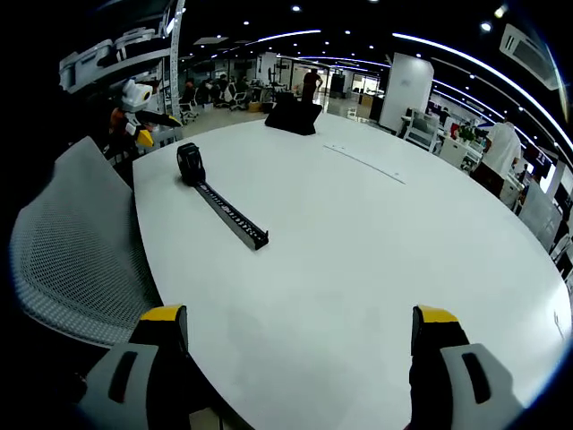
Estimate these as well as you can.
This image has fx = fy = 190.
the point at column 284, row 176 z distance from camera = 434 mm
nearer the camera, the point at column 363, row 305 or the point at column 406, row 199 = the point at column 363, row 305
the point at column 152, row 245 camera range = 251 mm
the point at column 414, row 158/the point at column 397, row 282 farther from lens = the point at column 414, row 158
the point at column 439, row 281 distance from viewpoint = 238 mm
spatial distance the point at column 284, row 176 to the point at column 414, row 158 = 643 mm
